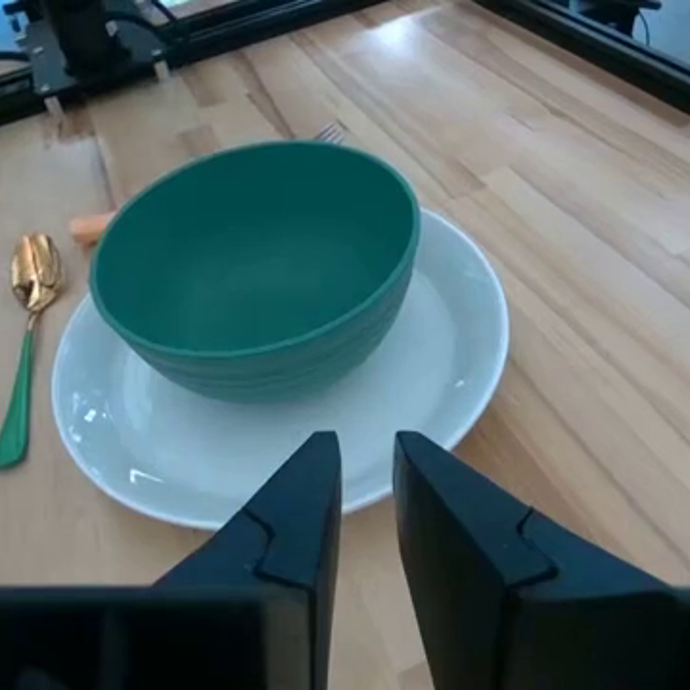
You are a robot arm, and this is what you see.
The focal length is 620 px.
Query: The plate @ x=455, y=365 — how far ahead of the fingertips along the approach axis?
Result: 18 centimetres in the pointing direction.
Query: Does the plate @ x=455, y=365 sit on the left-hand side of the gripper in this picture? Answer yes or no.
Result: no
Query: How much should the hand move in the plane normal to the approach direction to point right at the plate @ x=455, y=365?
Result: You'd move 6 centimetres to the right and 6 centimetres down.
